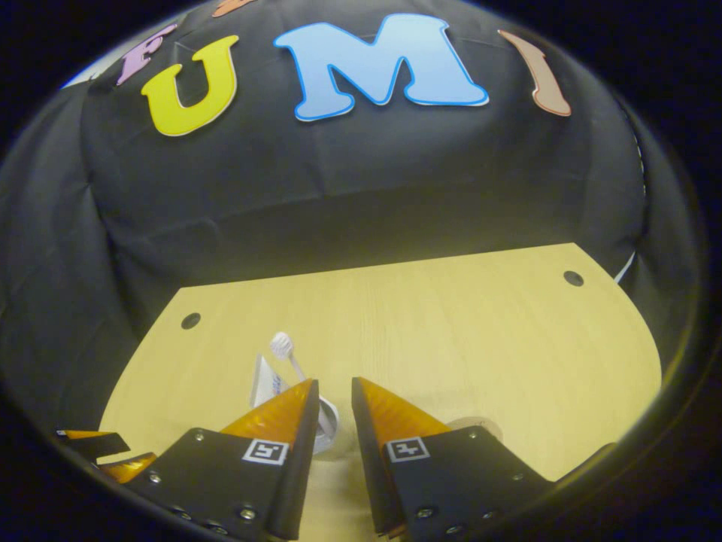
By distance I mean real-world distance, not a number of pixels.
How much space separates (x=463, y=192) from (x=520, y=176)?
152 millimetres

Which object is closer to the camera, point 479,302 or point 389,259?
point 479,302

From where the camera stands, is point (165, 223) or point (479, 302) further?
point (165, 223)

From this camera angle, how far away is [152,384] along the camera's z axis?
1.057 feet

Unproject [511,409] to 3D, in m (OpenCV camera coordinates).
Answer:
(0.206, 0.193, 0.229)

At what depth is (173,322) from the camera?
522 mm

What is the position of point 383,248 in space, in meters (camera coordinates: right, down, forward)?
(0.052, -0.059, 0.563)

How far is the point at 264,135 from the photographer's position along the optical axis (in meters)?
0.401

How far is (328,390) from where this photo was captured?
31.9 centimetres

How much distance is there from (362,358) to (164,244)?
0.720 m

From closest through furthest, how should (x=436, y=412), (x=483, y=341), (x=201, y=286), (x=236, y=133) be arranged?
1. (x=436, y=412)
2. (x=483, y=341)
3. (x=236, y=133)
4. (x=201, y=286)

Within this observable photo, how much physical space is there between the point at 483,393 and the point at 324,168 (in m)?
0.505

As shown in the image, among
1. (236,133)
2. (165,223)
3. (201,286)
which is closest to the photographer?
(236,133)

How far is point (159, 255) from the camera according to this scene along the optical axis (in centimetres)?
63.8

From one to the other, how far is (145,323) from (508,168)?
1.299 metres

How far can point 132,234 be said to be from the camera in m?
0.578

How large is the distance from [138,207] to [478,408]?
0.982 meters

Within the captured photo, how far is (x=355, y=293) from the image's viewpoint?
1.702ft

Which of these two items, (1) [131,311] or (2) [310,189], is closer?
(2) [310,189]

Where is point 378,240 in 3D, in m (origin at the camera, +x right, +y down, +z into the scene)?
(0.041, -0.078, 0.549)

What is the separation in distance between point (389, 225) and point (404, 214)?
4.5cm

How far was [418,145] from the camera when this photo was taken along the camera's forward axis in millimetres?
398

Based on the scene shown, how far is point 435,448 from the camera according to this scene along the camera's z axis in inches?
2.42
